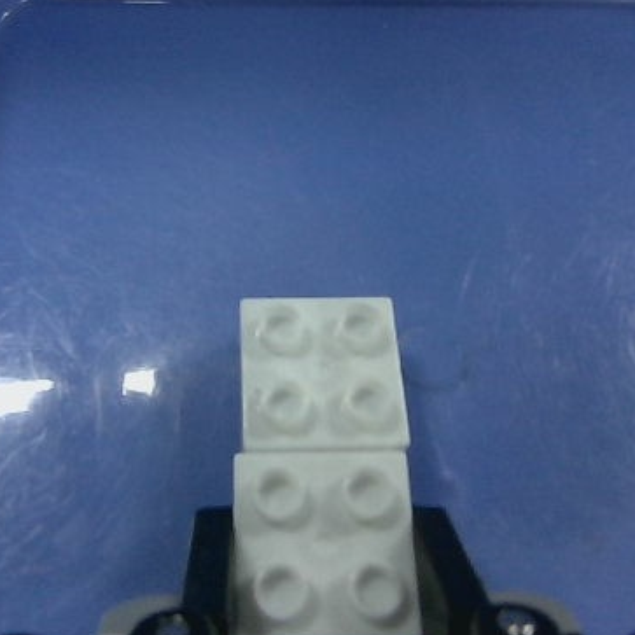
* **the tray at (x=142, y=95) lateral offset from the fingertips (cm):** 4.4 to the left
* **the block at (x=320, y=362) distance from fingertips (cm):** 4.0
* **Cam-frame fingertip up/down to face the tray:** up
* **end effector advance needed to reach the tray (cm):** 6.9
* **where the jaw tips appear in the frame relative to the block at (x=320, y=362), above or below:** below
